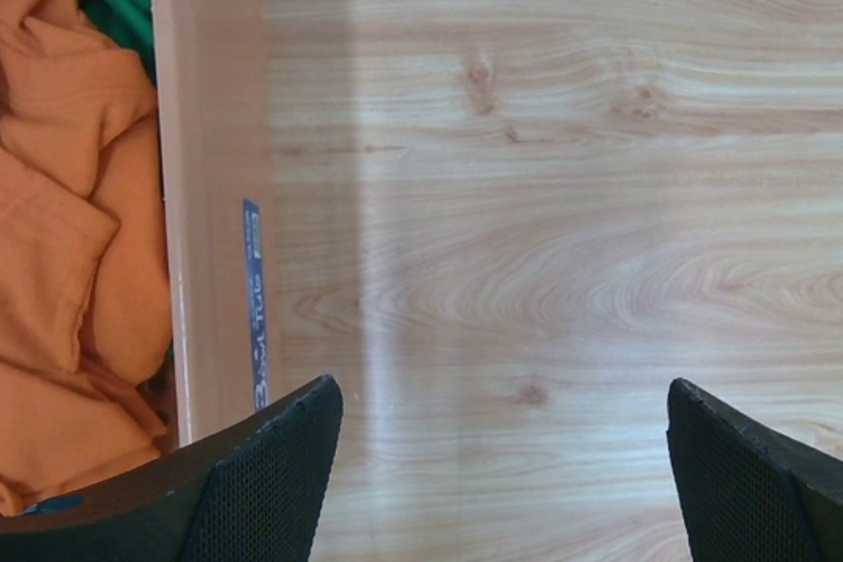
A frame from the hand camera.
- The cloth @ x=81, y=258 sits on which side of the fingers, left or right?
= left
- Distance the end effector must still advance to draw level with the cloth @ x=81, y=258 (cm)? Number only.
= 9.7
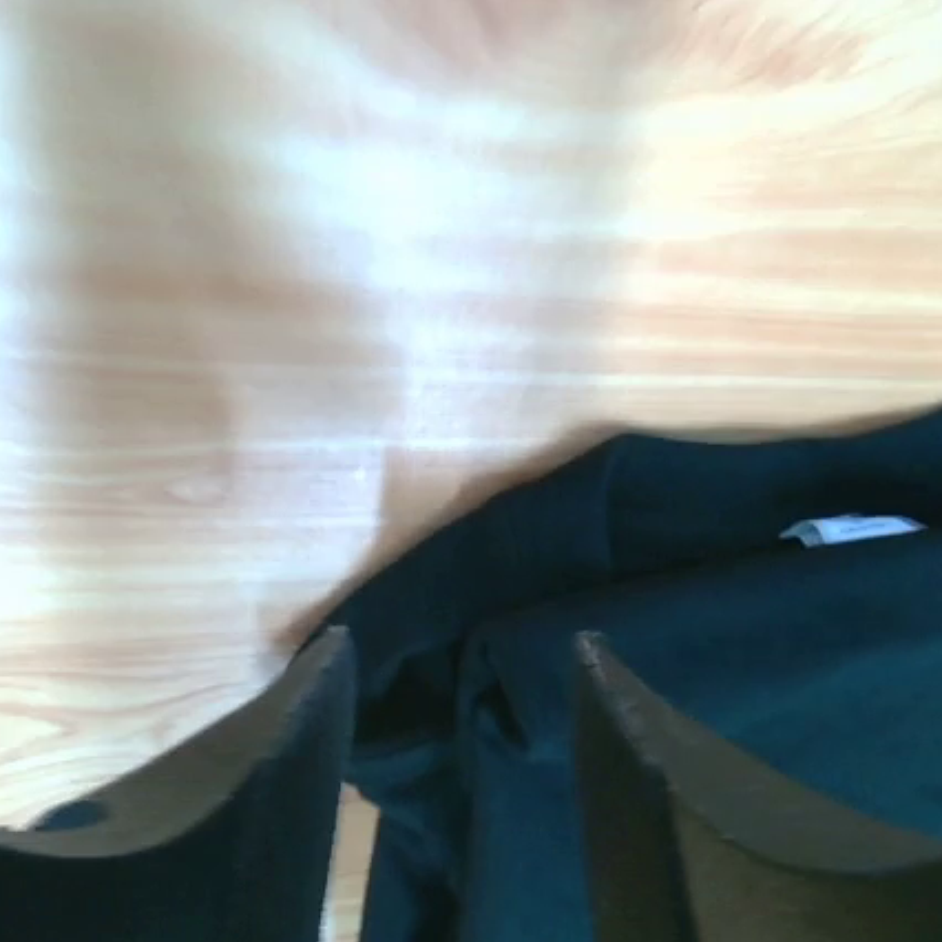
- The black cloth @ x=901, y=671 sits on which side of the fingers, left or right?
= right
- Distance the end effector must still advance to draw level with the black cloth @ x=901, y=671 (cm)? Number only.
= 4.1
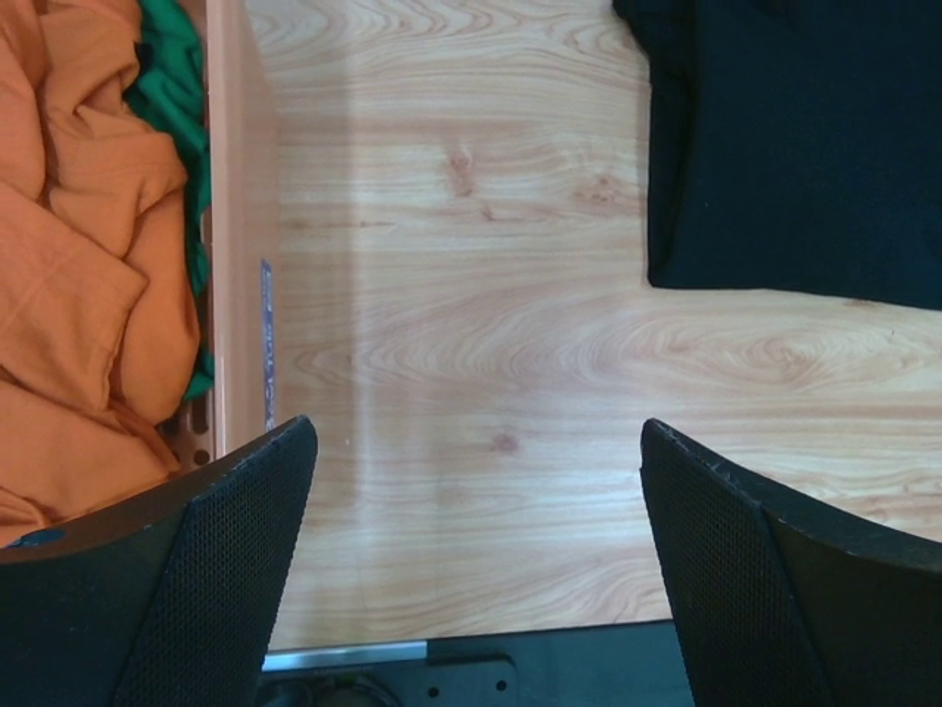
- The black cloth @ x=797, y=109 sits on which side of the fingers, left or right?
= right
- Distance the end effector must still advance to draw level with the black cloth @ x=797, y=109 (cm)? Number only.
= 26.5
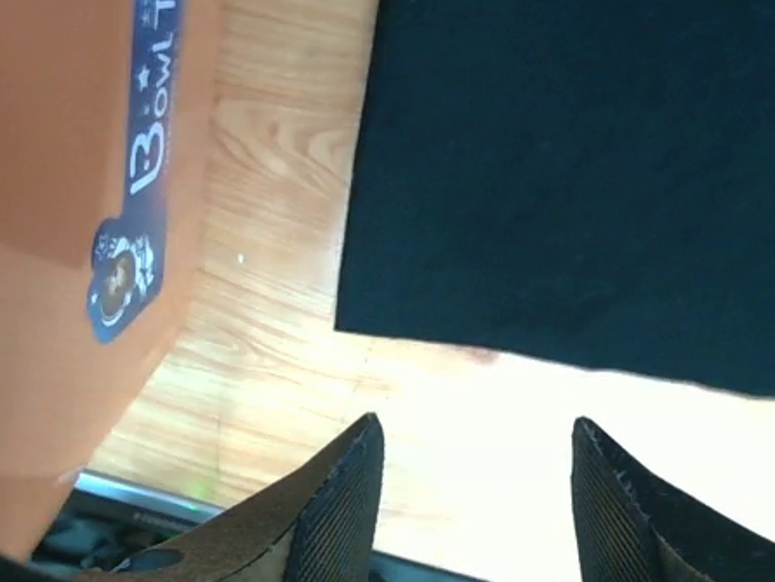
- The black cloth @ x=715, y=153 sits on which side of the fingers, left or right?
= right
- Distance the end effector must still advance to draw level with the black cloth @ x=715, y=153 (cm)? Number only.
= 11.4
